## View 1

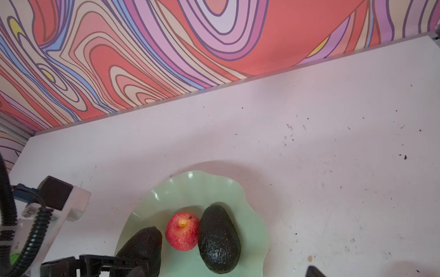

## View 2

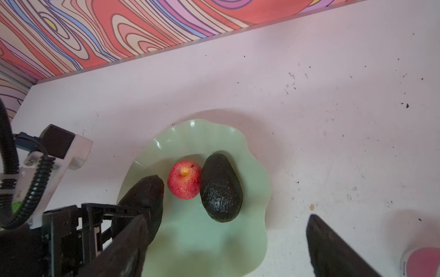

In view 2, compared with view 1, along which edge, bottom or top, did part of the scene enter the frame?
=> bottom
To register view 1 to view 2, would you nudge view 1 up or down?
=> up
